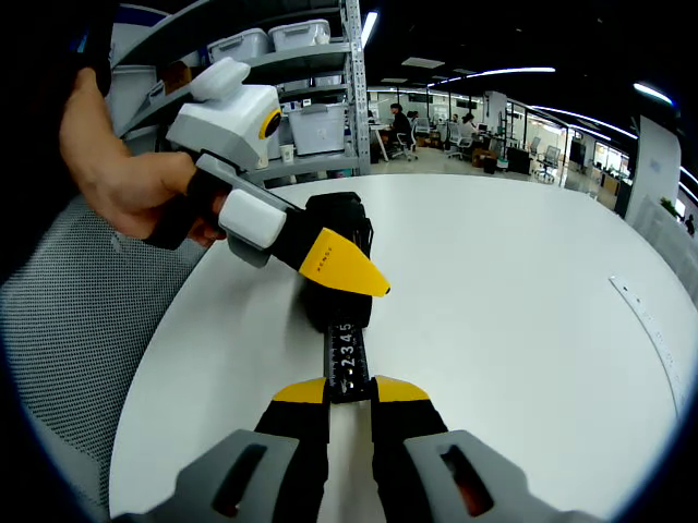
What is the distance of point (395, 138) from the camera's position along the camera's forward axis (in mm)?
3918

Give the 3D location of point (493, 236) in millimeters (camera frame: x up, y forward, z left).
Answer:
(43, 264, -187)

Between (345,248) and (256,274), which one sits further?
(256,274)

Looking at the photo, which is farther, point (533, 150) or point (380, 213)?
point (533, 150)

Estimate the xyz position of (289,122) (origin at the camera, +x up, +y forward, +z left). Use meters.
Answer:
(0.771, 1.003, 0.334)

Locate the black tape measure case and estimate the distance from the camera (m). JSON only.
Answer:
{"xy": [340, 308], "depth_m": 0.157}

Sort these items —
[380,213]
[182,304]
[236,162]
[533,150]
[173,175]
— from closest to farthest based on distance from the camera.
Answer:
[173,175] → [236,162] → [182,304] → [380,213] → [533,150]

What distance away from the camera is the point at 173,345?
0.513 feet

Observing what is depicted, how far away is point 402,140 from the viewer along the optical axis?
3.984 m

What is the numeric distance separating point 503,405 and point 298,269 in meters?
0.154

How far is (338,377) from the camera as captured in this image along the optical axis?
0.387 feet

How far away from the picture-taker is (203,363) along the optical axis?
5.70 inches

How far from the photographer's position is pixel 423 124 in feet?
16.113

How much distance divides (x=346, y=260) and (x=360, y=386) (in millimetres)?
70

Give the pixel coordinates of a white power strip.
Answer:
[652, 326]

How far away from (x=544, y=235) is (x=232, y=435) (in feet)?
1.336

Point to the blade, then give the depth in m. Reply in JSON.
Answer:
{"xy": [347, 350], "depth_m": 0.133}

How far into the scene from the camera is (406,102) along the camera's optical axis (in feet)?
15.526

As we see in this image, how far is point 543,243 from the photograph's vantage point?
0.807ft

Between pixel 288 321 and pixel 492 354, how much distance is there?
0.525ft
